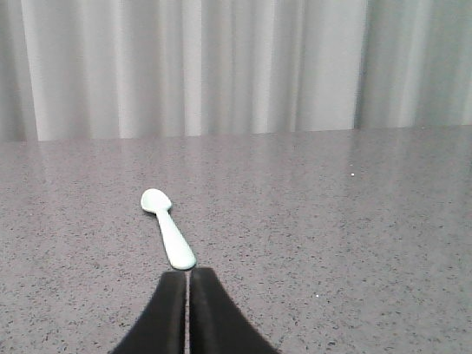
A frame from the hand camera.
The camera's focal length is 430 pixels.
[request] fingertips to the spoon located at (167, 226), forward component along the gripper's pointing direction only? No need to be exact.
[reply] 27 centimetres along the approach axis.
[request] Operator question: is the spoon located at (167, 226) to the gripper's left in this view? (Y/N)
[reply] Y
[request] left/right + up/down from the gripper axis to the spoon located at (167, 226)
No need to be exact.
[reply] It's 1 centimetre to the left and 11 centimetres down.
